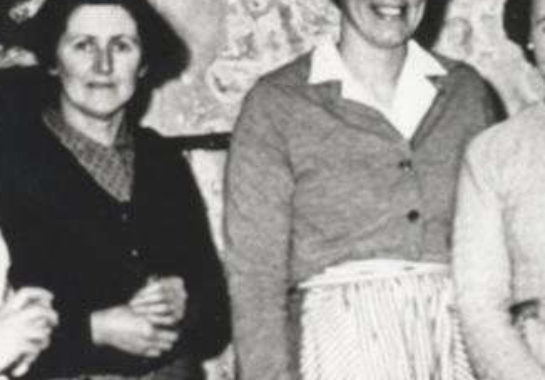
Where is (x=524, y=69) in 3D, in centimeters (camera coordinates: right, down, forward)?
(54, -26, 275)

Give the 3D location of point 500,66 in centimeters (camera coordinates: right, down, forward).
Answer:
(49, -27, 277)

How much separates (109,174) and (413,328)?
1.90ft

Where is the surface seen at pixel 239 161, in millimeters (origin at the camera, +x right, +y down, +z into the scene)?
(-55, -48, 2226)

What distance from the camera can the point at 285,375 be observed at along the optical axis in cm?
218

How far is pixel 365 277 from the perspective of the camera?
217 cm

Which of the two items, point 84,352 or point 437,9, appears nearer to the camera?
point 84,352

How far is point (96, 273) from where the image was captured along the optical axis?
2195 mm

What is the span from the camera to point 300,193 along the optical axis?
2.21m

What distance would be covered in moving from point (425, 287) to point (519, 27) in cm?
47

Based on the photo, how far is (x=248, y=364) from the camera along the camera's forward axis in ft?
7.23

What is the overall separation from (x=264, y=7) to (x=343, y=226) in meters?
0.69

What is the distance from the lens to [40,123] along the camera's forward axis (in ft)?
7.37

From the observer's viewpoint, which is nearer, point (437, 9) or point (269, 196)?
point (269, 196)

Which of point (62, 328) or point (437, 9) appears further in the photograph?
point (437, 9)

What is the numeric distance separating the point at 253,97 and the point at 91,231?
1.17 feet

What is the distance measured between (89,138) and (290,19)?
632 millimetres

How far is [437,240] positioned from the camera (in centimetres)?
218

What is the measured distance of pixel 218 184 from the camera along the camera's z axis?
2.83m

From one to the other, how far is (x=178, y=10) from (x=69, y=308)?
0.80 meters

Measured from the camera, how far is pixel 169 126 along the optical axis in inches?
110
